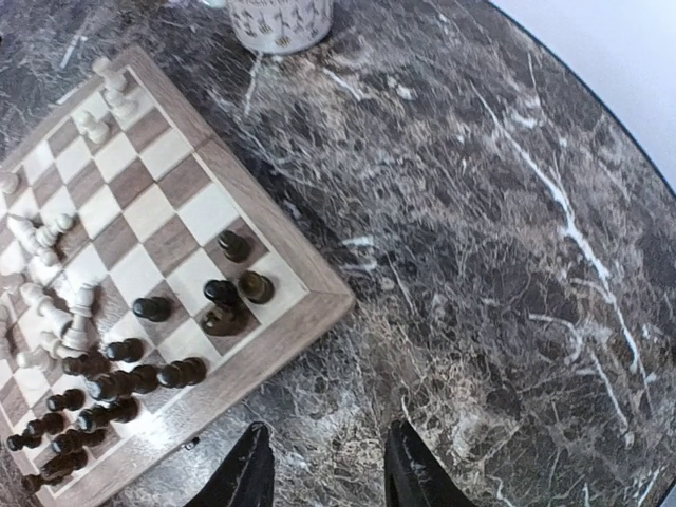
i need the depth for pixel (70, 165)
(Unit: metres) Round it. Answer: 0.22 m
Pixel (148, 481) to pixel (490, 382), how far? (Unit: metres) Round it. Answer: 0.25 m
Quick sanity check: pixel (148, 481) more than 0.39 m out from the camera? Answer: No
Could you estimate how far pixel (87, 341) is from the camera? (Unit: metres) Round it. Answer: 0.19 m
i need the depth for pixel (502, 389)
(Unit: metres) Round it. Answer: 0.22 m
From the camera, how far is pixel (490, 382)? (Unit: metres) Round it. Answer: 0.22 m
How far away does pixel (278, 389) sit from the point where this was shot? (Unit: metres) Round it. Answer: 0.22 m
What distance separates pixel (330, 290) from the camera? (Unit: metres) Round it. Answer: 0.21 m
